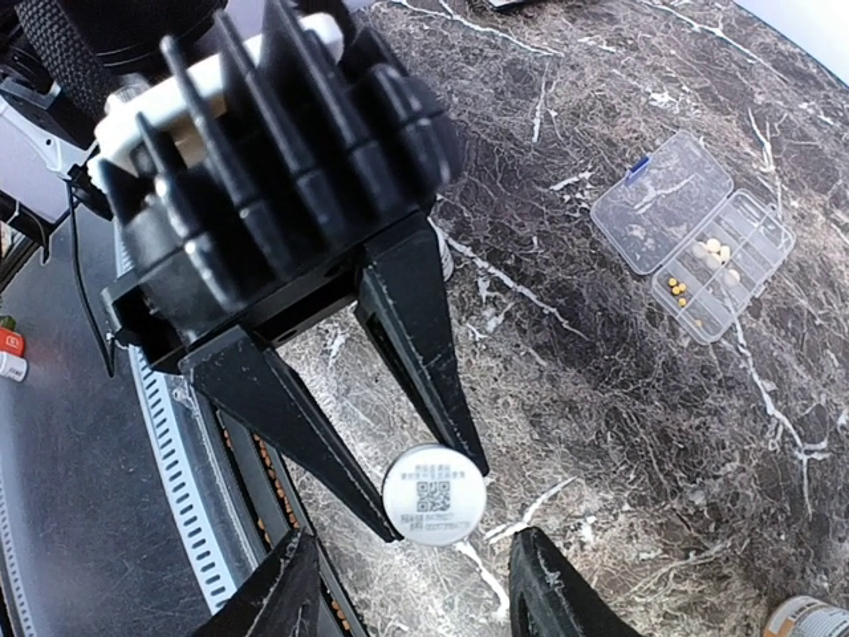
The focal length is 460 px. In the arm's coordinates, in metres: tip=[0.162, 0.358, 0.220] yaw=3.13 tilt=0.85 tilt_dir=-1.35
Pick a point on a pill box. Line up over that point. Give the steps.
Pill box: pixel (677, 202)
Going straight down, the gripper lands at: (423, 546)
Offset right in the image ≈ 0.167 m
Offset up in the image ≈ 0.222 m
Image right, in the arm's axes = (cos(yaw), sin(yaw)) = (cos(3.13), sin(3.13)) = (-1.000, 0.012)
Image up, in the arm's axes = (-sin(yaw), cos(yaw)) = (-0.012, -1.000)
Move = offset right × image right + offset up × image up = 0.167 × (-1.000, 0.012) + 0.222 × (-0.012, -1.000) = (-0.170, -0.220) m
New position = tip + move = (0.162, 0.358) + (-0.170, -0.220) = (-0.008, 0.138) m
Distance to move = √((-0.170)² + (-0.220)²) = 0.278 m
Lined up already (within 0.02 m)? 0.278 ≥ 0.02, so no
